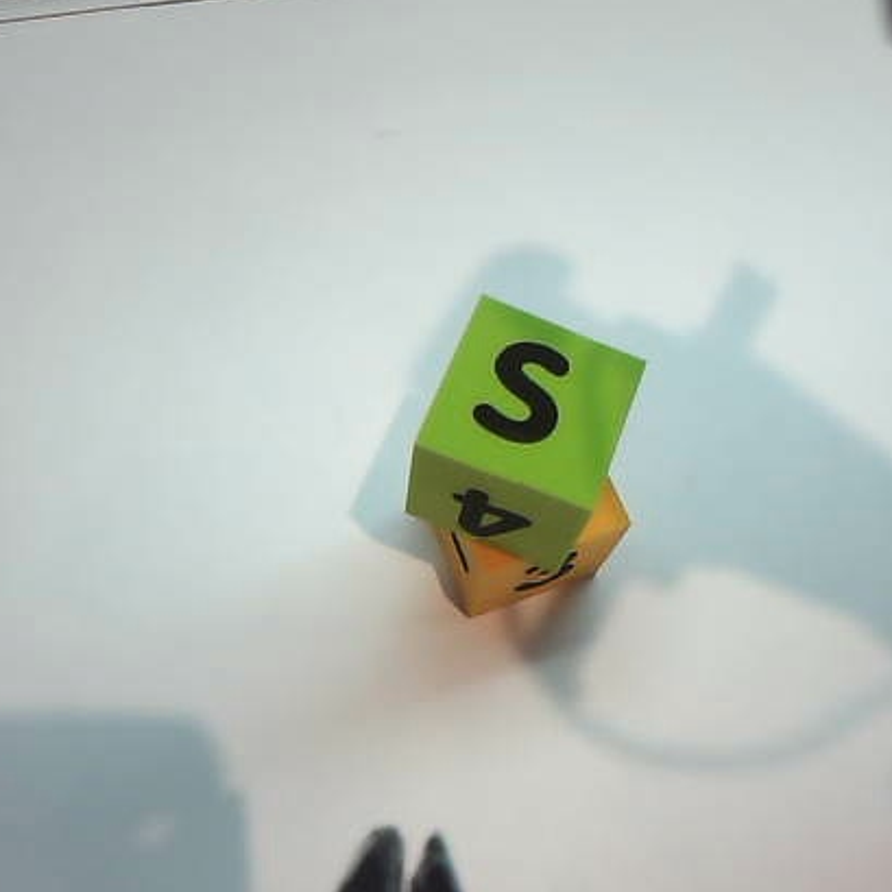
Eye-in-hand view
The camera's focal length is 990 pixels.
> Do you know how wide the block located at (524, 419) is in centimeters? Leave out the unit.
5.1
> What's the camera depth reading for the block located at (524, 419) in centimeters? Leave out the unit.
26.8
